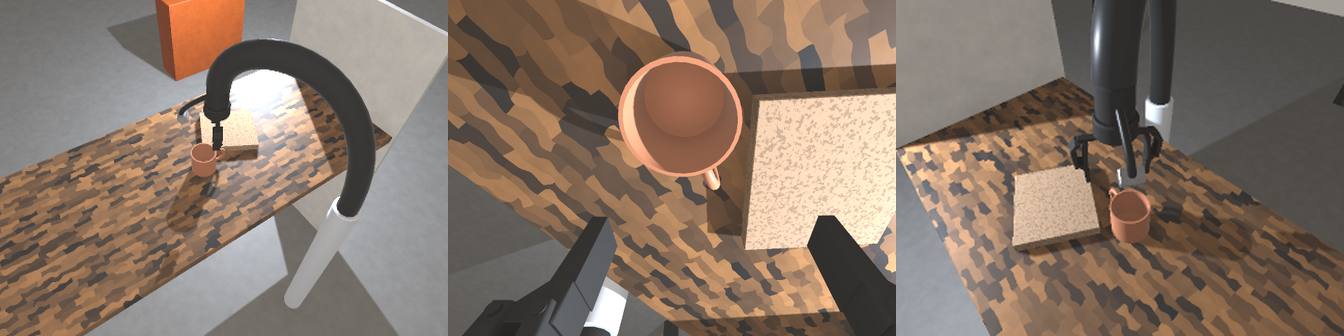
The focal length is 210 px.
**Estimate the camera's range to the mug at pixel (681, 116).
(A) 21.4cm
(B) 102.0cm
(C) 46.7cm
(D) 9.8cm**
(A) 21.4cm

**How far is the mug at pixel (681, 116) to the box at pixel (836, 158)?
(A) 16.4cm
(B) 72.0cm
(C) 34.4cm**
(A) 16.4cm

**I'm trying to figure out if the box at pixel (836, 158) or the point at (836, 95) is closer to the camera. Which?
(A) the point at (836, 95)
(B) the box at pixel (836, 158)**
(A) the point at (836, 95)

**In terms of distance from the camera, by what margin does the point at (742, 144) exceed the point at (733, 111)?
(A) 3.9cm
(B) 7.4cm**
(B) 7.4cm

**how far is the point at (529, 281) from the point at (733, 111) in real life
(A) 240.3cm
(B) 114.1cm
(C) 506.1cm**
(A) 240.3cm

